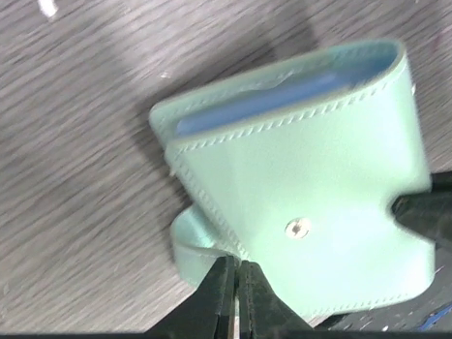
Q: Am I right that the sage-green card holder is wider than 0.06 meters? Reply YES or NO.
A: YES.
Q: Depth estimate for the sage-green card holder, please. Use m. Reply in plain English.
A: About 0.124 meters.
